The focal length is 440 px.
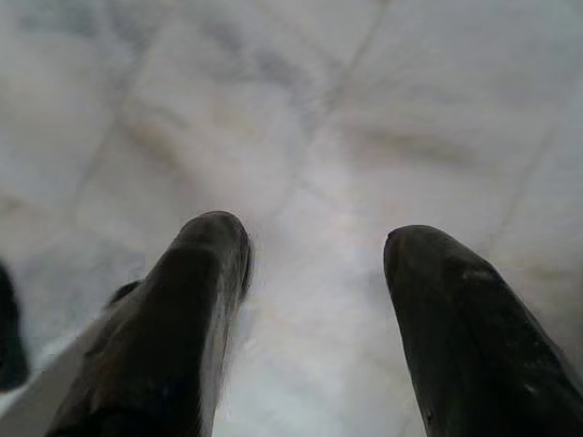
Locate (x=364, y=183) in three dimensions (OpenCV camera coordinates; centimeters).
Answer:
(11.1, -5.4, 66.1)

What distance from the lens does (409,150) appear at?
0.664m

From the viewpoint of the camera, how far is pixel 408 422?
2.191 ft

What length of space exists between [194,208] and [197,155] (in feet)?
0.264

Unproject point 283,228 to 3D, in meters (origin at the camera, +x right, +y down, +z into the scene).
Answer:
(-0.013, 0.015, 0.655)

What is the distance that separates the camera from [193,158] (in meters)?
0.646

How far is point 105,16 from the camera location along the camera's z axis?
25.04 inches

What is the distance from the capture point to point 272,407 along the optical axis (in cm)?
65.6

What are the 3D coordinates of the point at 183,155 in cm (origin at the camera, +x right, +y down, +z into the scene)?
(-16.5, -9.6, 64.5)

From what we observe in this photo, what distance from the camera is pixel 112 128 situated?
639 mm

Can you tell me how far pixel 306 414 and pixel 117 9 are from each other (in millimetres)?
684

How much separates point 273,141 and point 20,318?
1.528 feet

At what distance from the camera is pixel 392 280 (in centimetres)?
10.2

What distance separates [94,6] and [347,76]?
40.2 centimetres

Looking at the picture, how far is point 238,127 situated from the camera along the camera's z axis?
0.649m

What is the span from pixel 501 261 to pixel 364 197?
0.243m

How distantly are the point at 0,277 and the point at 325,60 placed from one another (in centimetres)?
59.2

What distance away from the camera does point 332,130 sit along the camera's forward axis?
2.156 ft
